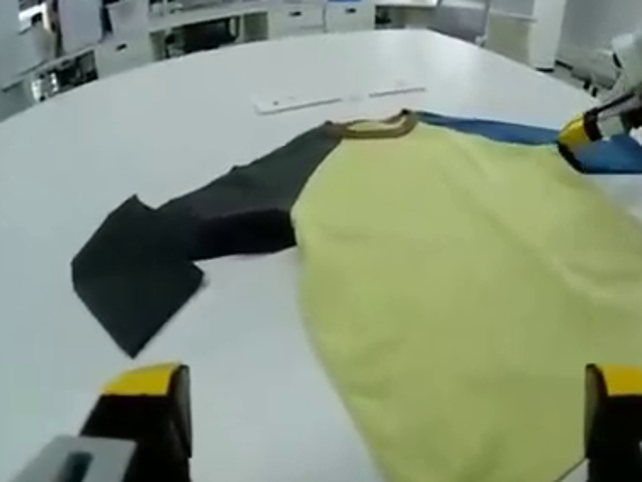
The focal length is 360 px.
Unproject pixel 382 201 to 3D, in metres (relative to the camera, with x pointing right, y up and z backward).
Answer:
(0.057, 0.037, -0.327)

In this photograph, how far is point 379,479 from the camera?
0.509 ft

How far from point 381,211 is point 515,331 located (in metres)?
0.16

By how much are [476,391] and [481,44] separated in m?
2.78

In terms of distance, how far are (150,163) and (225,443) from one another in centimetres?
36.6

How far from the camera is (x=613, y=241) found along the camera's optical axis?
0.867ft

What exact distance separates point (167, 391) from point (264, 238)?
8.41 inches

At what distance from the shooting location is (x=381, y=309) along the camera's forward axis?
0.781 feet

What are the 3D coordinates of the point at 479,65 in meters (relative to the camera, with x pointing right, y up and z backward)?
(0.372, 0.428, -0.733)

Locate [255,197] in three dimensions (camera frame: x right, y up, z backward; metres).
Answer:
(-0.062, 0.040, -0.332)

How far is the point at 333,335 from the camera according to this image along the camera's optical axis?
0.743ft

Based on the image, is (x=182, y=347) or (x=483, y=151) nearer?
(x=182, y=347)

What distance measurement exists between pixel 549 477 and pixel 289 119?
1.641 ft

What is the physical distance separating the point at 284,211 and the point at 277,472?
20.9 cm

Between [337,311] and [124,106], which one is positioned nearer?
[337,311]

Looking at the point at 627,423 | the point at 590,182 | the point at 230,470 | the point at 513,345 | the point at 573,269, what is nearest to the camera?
the point at 627,423

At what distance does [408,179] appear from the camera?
1.151ft

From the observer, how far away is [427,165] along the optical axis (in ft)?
1.22

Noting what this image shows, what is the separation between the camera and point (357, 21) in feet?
7.27

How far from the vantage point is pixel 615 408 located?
62 mm

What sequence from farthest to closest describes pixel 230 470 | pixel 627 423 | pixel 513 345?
1. pixel 513 345
2. pixel 230 470
3. pixel 627 423

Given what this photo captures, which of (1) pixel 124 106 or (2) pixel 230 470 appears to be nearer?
(2) pixel 230 470

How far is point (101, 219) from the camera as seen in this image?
1.113 feet
